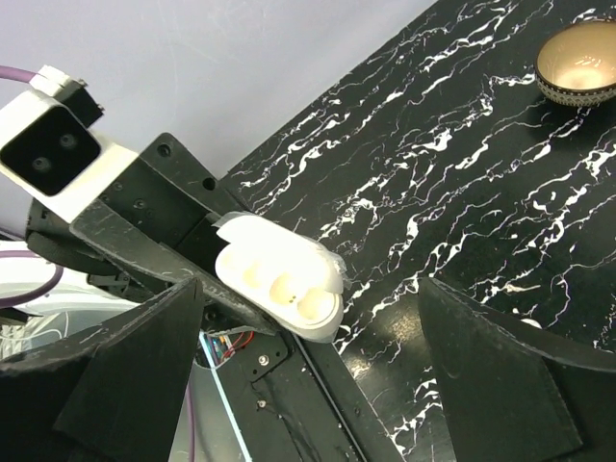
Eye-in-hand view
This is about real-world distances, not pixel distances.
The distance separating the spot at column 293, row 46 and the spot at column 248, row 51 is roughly 3.1 inches.
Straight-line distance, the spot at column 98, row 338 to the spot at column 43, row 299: 17.3 inches.
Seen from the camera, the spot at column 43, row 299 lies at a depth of 17.1 inches.
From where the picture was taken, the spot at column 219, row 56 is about 23.3 inches away.
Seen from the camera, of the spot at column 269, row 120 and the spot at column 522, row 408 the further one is the spot at column 269, row 120.
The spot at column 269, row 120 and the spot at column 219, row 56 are 5.7 inches apart.
